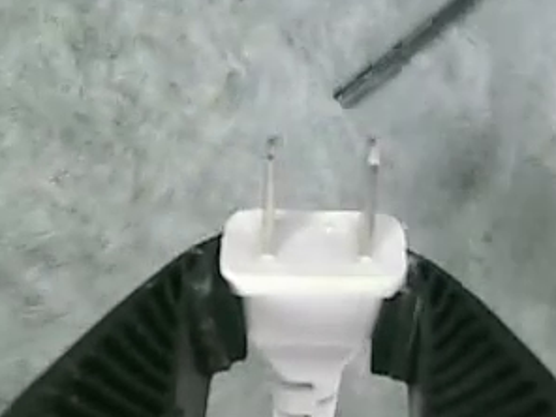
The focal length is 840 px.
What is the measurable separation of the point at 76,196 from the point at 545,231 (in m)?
0.109

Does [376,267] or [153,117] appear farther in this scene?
[153,117]

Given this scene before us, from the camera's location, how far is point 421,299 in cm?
11.5

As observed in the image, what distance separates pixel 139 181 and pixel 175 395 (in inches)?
3.87

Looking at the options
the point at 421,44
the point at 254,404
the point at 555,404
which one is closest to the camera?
the point at 555,404

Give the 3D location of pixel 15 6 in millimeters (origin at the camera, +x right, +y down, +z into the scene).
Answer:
(-52, -41, 174)

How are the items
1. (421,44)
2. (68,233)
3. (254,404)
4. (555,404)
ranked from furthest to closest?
(254,404) > (68,233) > (421,44) > (555,404)

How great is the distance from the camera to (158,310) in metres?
0.112

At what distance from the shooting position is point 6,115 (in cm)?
18.5

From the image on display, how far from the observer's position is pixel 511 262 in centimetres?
20.3

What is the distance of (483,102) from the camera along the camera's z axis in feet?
0.601

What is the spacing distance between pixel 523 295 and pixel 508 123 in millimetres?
47

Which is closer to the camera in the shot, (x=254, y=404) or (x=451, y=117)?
(x=451, y=117)

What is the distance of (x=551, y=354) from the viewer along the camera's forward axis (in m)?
0.216

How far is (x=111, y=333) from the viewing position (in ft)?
0.351

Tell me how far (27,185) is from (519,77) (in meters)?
0.111

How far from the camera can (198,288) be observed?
114 millimetres

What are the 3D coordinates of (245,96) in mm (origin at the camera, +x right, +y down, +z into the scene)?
(-7, -24, 183)

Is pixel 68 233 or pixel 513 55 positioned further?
pixel 68 233

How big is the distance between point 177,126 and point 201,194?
0.017 metres

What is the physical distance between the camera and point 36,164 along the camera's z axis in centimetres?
19.1

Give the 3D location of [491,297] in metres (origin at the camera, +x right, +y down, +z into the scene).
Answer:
(0.053, 0.022, 0.208)
